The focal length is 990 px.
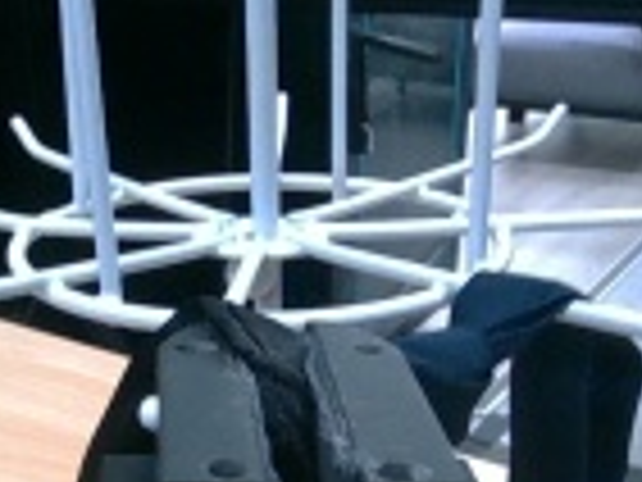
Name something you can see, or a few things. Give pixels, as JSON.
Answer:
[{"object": "dark blue portion", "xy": [525, 370]}]

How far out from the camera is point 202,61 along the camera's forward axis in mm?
1362

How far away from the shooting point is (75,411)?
1.748 feet

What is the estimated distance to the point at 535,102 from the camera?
3215mm

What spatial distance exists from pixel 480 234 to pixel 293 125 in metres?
1.28

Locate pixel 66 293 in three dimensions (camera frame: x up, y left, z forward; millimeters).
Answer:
(-9, 45, 169)

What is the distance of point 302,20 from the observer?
140.0 centimetres

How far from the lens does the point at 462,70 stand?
191.9cm

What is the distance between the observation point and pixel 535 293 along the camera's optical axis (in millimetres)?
158

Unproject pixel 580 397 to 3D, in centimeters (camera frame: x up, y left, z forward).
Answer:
(-2.6, -4.2, 16.6)

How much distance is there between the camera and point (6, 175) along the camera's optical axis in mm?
1462

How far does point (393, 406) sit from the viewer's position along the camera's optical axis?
90 millimetres
